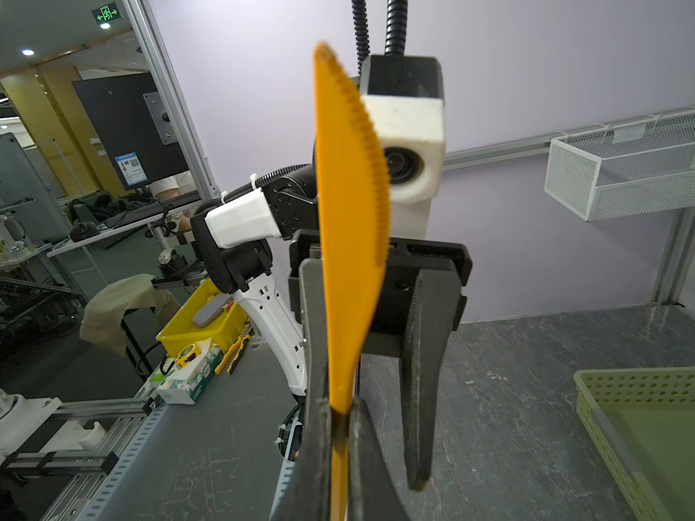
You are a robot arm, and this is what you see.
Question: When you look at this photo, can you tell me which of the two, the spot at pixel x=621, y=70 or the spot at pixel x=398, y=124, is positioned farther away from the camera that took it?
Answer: spot at pixel x=621, y=70

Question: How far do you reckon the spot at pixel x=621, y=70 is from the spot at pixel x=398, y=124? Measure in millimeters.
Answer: 714

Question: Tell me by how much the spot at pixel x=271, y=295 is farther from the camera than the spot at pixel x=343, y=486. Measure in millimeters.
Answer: 385

